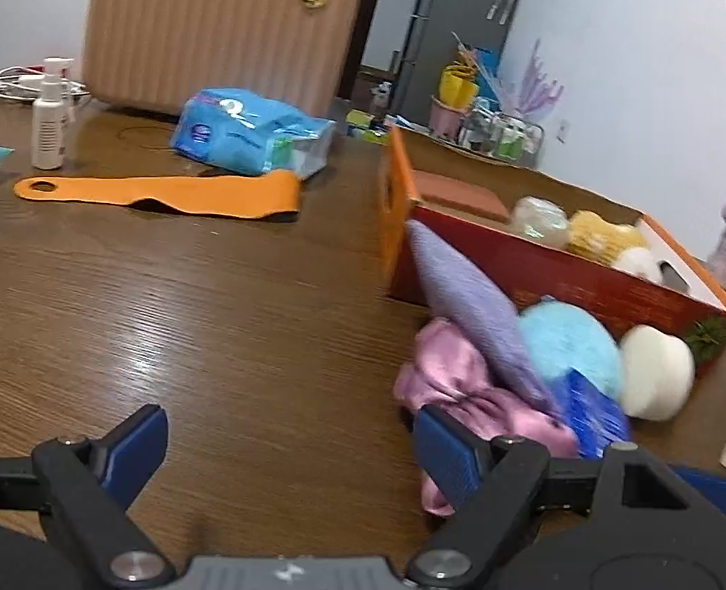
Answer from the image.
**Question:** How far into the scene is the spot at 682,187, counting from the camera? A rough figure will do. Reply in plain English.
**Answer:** Along the camera's viewing axis, the spot at 682,187 is 116 centimetres out.

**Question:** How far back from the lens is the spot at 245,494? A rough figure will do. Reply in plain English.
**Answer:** Seen from the camera, the spot at 245,494 lies at a depth of 20 centimetres.

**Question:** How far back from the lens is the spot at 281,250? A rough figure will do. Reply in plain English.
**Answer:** The camera is separated from the spot at 281,250 by 38 centimetres.

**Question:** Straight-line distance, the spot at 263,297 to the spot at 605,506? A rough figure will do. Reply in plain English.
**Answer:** Taking depth into account, the spot at 263,297 and the spot at 605,506 are 27 centimetres apart.

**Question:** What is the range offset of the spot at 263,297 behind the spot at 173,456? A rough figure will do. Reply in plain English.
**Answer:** Relative to the camera, the spot at 263,297 is deeper than the spot at 173,456 by 12 centimetres.

